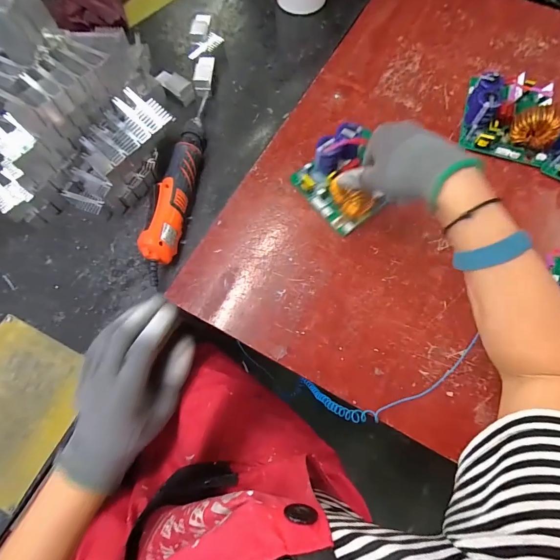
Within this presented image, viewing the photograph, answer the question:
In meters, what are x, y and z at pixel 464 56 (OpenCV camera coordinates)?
(0.317, -0.382, 0.586)

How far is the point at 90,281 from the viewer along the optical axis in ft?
1.494

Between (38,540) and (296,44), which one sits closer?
(38,540)

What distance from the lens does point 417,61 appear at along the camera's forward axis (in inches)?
22.96

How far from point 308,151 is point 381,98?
0.535 feet

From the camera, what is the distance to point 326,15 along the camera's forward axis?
63.5 centimetres

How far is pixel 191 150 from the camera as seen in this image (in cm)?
49.1

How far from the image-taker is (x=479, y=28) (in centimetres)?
60.9

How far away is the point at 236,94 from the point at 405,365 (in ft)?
1.621

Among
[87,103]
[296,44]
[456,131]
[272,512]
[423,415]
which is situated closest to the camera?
[272,512]

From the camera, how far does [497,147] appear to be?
503mm

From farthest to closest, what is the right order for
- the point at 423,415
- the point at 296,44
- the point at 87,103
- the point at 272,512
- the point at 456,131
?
1. the point at 296,44
2. the point at 456,131
3. the point at 87,103
4. the point at 423,415
5. the point at 272,512

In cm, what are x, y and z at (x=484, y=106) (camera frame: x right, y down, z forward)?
(29.4, -25.0, 49.3)

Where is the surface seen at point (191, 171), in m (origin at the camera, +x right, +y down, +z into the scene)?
(-0.125, -0.152, 0.481)

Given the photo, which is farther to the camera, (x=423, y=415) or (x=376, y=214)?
(x=376, y=214)

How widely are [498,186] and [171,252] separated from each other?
18.67 inches

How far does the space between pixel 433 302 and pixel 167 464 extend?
544mm

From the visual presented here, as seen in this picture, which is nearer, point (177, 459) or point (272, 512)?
point (272, 512)

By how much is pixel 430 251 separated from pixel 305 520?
0.350 meters

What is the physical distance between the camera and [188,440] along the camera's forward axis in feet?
1.971

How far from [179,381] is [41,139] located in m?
0.353

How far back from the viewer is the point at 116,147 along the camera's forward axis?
443 mm

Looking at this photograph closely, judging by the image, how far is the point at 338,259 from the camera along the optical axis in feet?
1.497
